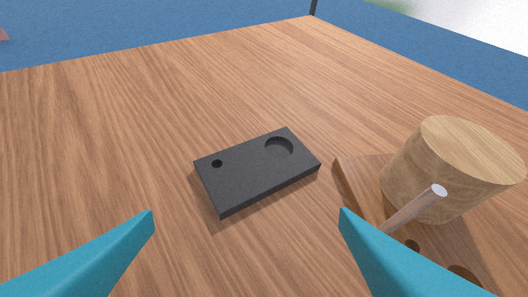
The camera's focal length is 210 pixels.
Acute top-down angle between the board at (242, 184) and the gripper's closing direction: 31°
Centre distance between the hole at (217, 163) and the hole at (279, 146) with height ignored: 5 centimeters
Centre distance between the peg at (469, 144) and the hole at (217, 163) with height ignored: 15 centimeters
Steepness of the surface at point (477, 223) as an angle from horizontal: 0°
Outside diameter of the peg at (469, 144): 5 centimeters
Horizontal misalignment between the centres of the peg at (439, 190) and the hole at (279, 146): 9 centimeters
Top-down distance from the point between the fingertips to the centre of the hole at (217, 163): 6 centimeters
